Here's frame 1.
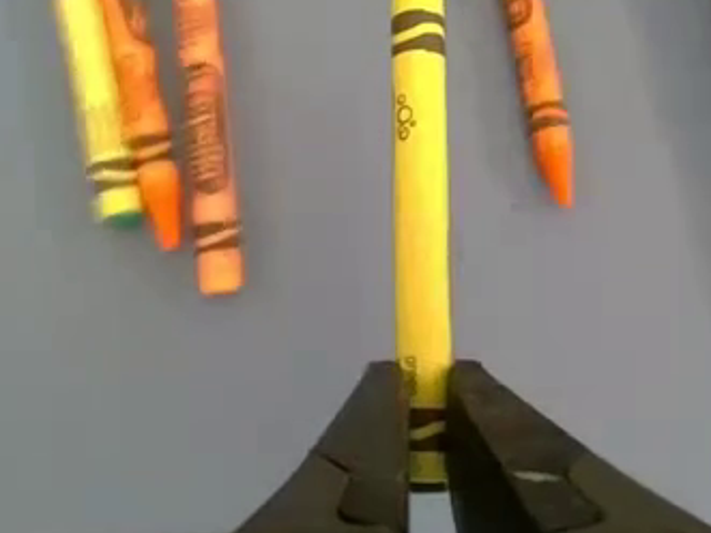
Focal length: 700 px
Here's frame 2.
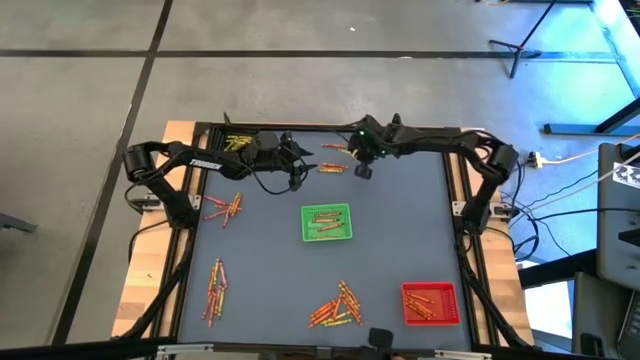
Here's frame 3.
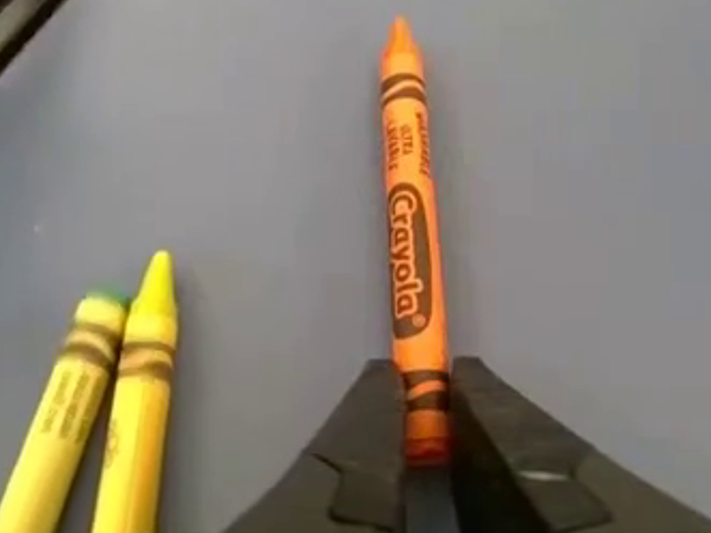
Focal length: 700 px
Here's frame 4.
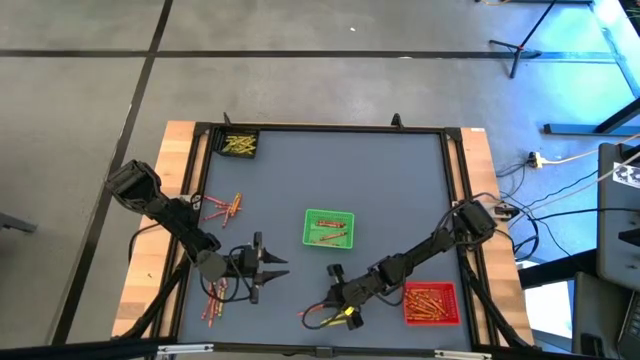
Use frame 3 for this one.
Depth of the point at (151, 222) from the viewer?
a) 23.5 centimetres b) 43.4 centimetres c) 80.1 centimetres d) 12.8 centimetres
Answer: d) 12.8 centimetres
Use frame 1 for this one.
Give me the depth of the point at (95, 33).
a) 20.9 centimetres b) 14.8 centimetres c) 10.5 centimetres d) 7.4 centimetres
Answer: b) 14.8 centimetres
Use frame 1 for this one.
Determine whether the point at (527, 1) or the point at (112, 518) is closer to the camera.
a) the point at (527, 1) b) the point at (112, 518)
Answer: b) the point at (112, 518)
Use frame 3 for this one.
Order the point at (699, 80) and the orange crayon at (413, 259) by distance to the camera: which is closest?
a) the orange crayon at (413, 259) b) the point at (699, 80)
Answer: a) the orange crayon at (413, 259)
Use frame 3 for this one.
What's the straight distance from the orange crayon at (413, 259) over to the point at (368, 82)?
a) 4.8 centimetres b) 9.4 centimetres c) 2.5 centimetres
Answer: a) 4.8 centimetres
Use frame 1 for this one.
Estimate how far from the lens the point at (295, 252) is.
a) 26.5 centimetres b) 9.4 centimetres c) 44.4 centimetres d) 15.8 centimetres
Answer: d) 15.8 centimetres
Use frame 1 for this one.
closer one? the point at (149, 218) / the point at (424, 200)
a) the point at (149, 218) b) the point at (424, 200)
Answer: b) the point at (424, 200)
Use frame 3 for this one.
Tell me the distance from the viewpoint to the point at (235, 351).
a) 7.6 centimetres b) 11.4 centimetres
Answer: b) 11.4 centimetres
